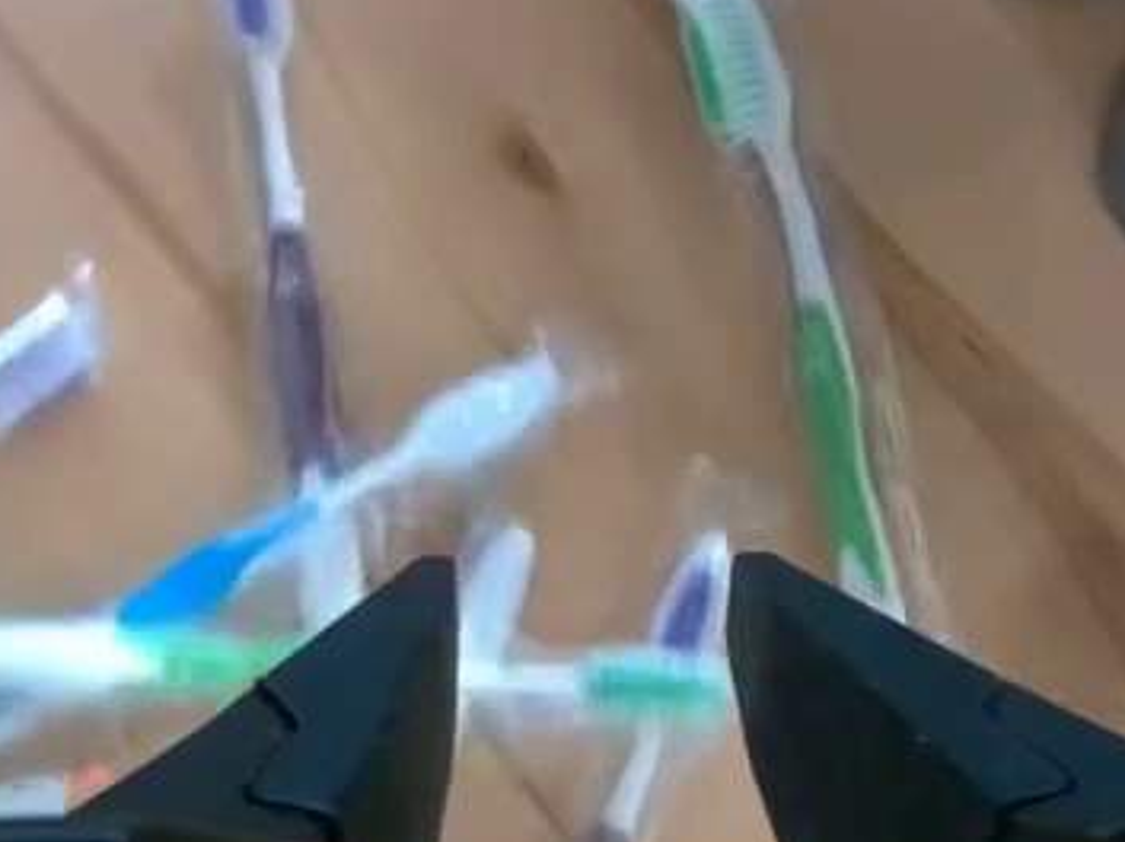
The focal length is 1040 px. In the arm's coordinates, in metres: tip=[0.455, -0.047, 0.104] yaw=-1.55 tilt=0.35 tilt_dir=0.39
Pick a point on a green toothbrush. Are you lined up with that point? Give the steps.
Green toothbrush: at (725, 30)
Going straight down, the gripper lands at: (636, 503)
Offset right in the image ≈ 0.017 m
Offset up in the image ≈ 0.097 m
Image right, in the arm's axes = (cos(yaw), sin(yaw)) = (cos(-1.55), sin(-1.55)) = (0.021, -1.000)
Image up, in the arm's axes = (-sin(yaw), cos(yaw)) = (1.000, 0.021)
Move = offset right × image right + offset up × image up = 0.017 × (0.021, -1.000) + 0.097 × (1.000, 0.021) = (0.097, -0.015) m
Goal = tip + move = (0.455, -0.047) + (0.097, -0.015) = (0.552, -0.062) m
Distance to move = √(0.097² + (-0.015)²) = 0.098 m
Lined up (within 0.02 m)? 0.098 ≥ 0.02, so no
